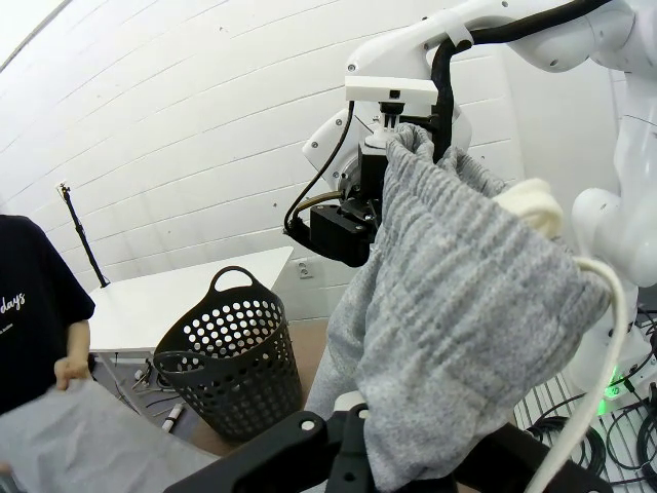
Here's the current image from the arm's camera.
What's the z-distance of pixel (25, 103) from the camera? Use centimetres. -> 173.3 centimetres
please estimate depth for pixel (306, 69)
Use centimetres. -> 154.2 centimetres
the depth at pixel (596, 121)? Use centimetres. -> 134.2 centimetres
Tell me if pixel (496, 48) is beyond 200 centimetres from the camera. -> No
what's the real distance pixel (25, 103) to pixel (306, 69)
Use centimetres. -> 194.6 centimetres
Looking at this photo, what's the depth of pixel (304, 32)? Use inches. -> 57.9 inches
